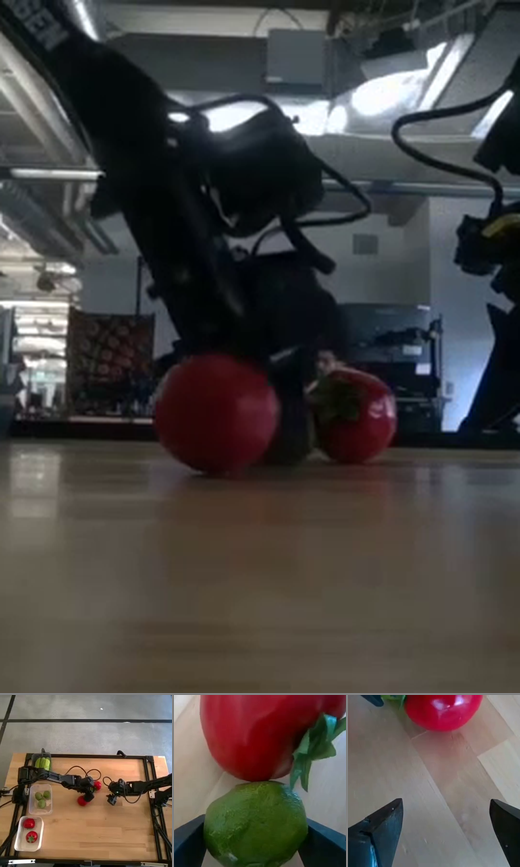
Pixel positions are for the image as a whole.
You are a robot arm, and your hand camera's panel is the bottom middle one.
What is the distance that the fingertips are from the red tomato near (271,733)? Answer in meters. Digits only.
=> 0.060
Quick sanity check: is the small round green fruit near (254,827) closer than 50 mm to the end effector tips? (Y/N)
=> Y
